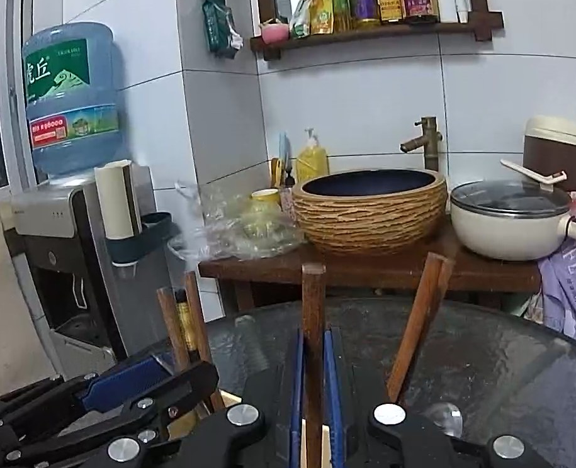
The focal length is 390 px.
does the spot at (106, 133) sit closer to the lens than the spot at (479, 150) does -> Yes
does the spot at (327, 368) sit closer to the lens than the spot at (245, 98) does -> Yes
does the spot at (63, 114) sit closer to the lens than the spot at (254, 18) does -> Yes
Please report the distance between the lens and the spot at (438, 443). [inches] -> 2.6
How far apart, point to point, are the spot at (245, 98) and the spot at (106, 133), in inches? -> 18.0
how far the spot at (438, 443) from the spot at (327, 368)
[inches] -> 1.5
